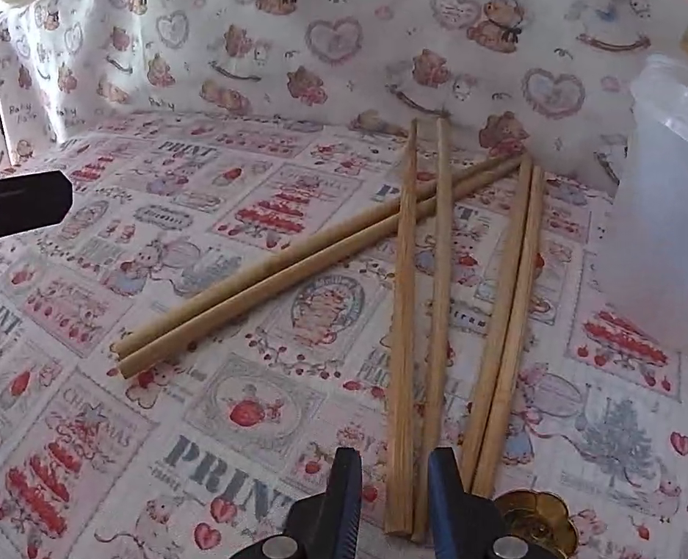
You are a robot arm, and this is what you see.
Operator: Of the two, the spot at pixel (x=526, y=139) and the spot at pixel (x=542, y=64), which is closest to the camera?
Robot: The spot at pixel (x=542, y=64)
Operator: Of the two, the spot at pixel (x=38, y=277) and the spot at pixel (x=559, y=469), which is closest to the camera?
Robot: The spot at pixel (x=559, y=469)
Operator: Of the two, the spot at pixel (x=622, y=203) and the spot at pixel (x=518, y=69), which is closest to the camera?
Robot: The spot at pixel (x=622, y=203)
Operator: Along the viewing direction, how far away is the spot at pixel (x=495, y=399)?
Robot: 0.141 meters
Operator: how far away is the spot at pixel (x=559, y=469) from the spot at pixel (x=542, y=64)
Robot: 0.209 meters
